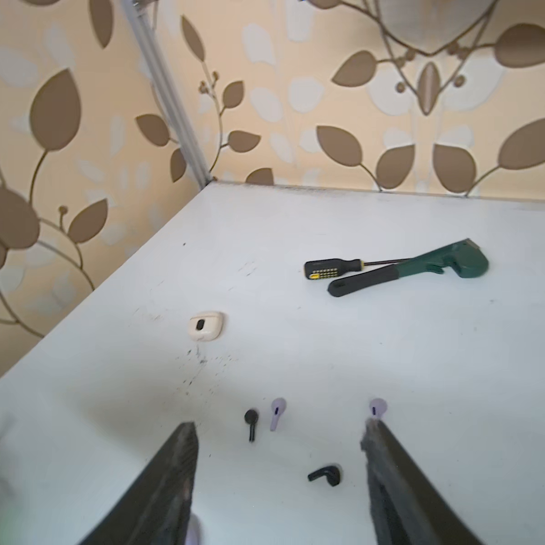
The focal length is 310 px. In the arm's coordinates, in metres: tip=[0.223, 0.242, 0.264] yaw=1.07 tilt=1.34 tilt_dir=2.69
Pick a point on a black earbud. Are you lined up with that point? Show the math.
Black earbud: at (327, 471)
Where the gripper would land if lowered vertically: below the image
Gap right in the image ≈ -0.007 m
Gap up in the image ≈ 0.067 m
Image right, in the arm's axes = (cos(yaw), sin(yaw)) = (cos(1.07), sin(1.07)) = (0.480, 0.877)
Image up, in the arm's axes = (-sin(yaw), cos(yaw)) = (-0.877, 0.480)
Move = gap right × image right + gap up × image up = -0.007 × (0.480, 0.877) + 0.067 × (-0.877, 0.480) = (-0.062, 0.026) m
Target = tip + move = (0.223, 0.242) + (-0.062, 0.026) = (0.161, 0.268) m
Distance to move = √((-0.062)² + 0.026²) = 0.067 m
Lined up (within 0.02 m)? 0.067 ≥ 0.02, so no
